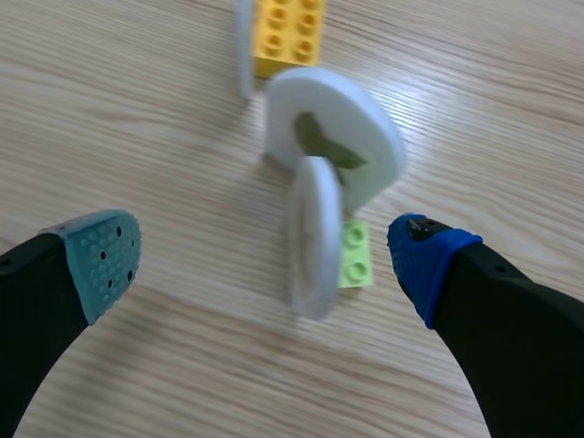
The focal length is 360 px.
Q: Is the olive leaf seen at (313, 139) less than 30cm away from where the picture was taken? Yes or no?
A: Yes.
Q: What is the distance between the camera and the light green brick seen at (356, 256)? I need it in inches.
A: Around 7.0in.
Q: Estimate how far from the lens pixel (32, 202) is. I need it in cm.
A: Around 18.9cm.
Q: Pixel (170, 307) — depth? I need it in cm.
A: Around 18.4cm.
